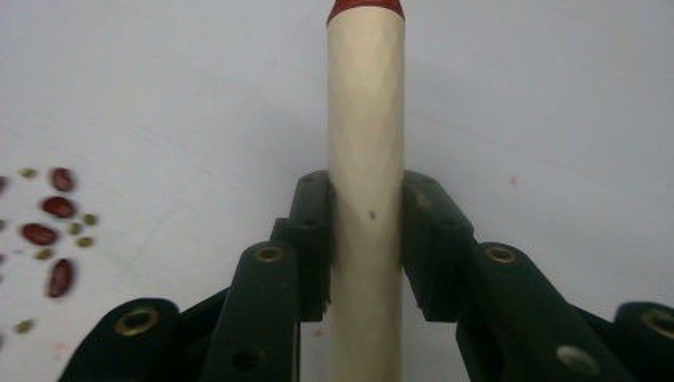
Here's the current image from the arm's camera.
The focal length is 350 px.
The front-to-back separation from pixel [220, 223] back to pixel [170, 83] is three centimetres.
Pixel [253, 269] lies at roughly seven centimetres from the camera.
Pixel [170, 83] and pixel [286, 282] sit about seventeen centimetres from each other.
